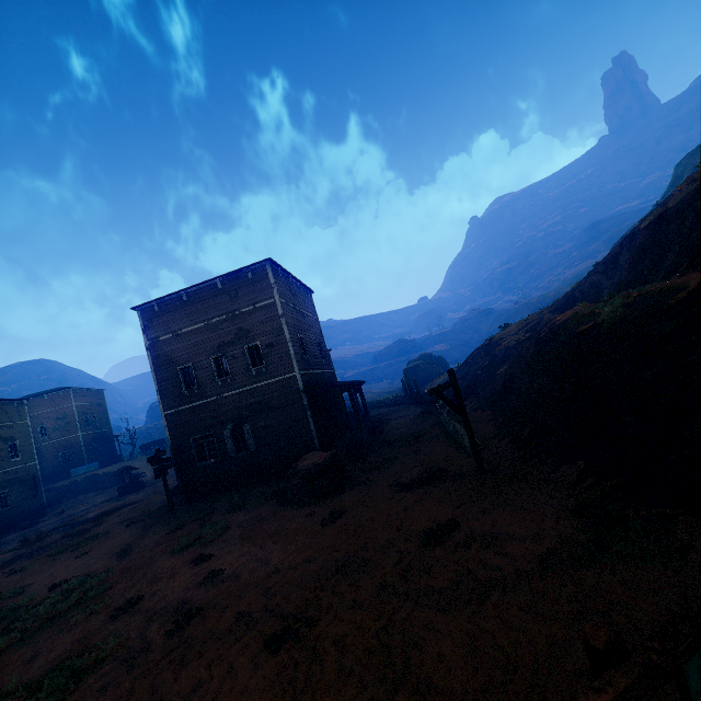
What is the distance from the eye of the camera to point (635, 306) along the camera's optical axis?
860 centimetres

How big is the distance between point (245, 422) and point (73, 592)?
888 cm

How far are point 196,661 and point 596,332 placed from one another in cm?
1127

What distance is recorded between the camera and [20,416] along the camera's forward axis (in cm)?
3297

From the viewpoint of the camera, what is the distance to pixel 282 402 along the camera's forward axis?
1794cm

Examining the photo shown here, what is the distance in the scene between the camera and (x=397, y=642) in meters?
4.95

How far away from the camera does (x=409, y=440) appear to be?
18.0 metres

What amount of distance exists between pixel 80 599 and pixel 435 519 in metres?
10.3

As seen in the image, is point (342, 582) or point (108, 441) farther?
point (108, 441)

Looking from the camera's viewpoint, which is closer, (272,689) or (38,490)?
(272,689)

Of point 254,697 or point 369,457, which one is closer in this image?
point 254,697

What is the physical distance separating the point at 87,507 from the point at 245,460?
22.1m

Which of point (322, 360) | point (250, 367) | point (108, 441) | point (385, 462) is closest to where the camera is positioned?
point (385, 462)

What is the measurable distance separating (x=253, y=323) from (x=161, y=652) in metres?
14.0

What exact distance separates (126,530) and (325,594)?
14.8 m

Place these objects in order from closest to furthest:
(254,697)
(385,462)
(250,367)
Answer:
1. (254,697)
2. (385,462)
3. (250,367)

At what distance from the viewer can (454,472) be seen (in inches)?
432

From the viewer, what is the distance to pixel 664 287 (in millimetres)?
8320

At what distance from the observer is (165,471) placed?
17828mm

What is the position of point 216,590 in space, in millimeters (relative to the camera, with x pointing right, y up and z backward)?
(-3058, -5479, -7988)

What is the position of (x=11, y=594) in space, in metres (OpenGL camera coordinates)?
(-11.81, -8.49, -12.21)

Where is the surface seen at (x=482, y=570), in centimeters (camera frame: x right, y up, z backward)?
(226, -375, -599)

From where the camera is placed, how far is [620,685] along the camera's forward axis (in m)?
1.45
